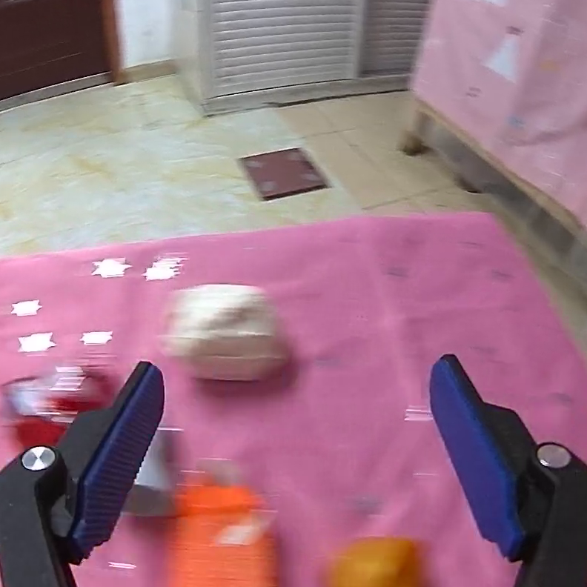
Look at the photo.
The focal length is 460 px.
### If the image were mirrored left to right before planning, on which side, left or right, would the red wrapper appear?
(A) right
(B) left
A

### Would the claim 'the crumpled white paper ball sits to the left of the red wrapper from the camera's view' be accurate?
(A) no
(B) yes
A

